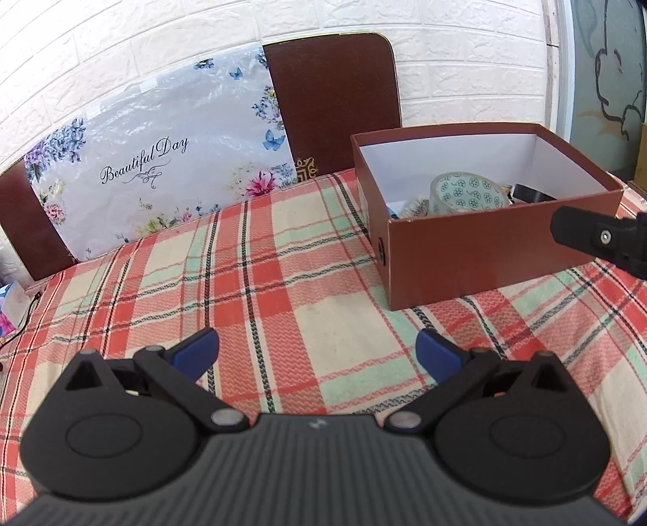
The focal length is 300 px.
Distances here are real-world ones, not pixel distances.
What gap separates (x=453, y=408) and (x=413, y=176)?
1.122 ft

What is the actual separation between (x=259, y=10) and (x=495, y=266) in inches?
18.27

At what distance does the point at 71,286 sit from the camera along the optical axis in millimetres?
393

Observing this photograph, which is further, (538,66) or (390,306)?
(538,66)

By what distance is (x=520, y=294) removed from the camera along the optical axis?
0.800ft

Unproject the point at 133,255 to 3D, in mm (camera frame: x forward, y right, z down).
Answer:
(412, -284, -7)

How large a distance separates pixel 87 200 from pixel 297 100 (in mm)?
393

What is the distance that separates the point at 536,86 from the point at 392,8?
0.422 metres

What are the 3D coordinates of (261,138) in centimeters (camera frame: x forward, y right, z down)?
(44.0, -8.3, -19.0)

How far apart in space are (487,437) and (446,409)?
0.015m

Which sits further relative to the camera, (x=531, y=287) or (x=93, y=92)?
(x=93, y=92)

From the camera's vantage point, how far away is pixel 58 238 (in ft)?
1.394

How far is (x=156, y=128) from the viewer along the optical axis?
0.384 metres

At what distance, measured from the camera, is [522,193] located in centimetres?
29.7

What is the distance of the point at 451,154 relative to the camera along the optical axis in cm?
34.0

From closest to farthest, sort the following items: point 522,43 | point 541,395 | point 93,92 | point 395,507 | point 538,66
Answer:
point 395,507, point 541,395, point 93,92, point 522,43, point 538,66

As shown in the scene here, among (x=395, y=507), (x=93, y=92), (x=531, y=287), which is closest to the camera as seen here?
(x=395, y=507)

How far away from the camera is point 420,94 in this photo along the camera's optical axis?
1.543 ft

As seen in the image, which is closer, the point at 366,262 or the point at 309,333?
the point at 309,333

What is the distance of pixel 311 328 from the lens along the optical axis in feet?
0.872

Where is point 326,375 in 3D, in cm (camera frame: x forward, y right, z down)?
(22.6, 0.9, 9.1)

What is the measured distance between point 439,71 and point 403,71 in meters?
0.081

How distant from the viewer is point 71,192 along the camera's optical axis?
38.8 cm
